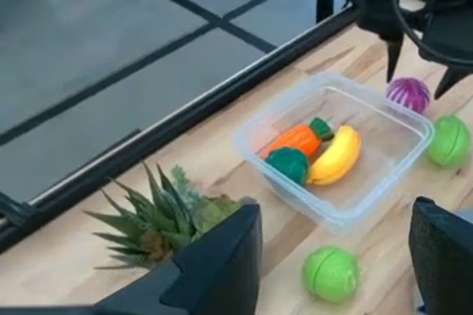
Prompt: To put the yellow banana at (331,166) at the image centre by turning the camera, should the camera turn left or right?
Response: right

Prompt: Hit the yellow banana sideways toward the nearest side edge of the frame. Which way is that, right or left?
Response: right

